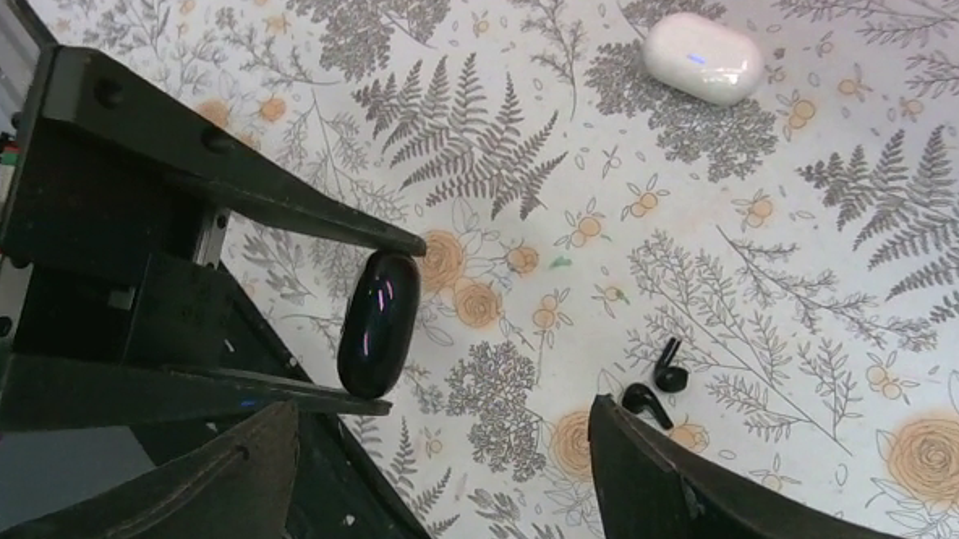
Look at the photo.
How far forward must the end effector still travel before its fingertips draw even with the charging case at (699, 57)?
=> roughly 25.9 cm
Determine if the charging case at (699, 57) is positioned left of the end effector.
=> no
